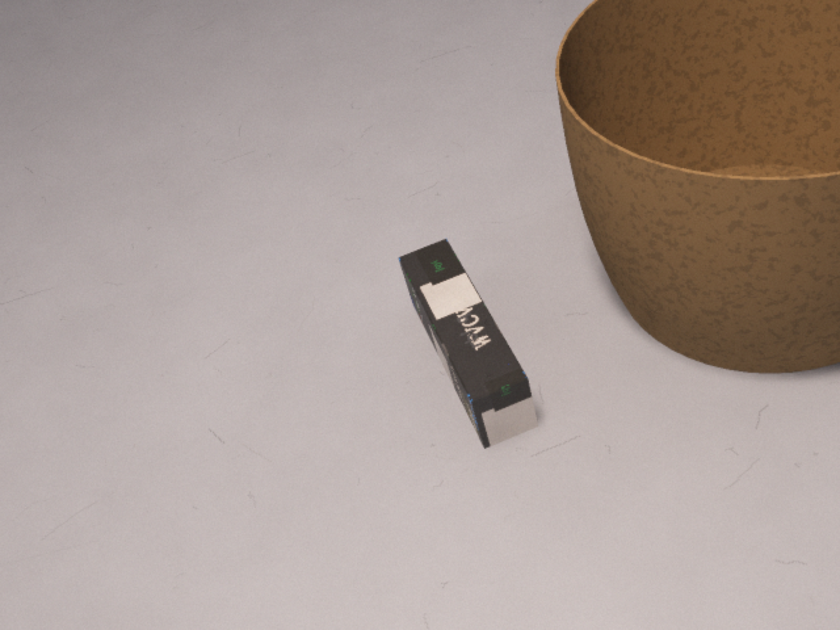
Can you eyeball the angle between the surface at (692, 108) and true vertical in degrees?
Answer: Roughly 10°
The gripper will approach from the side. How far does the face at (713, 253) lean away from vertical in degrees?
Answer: Roughly 4°
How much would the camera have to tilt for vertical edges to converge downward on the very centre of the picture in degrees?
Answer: Roughly 45°
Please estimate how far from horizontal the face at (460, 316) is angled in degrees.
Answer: Roughly 0°
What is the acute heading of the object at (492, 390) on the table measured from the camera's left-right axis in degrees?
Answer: Roughly 71°
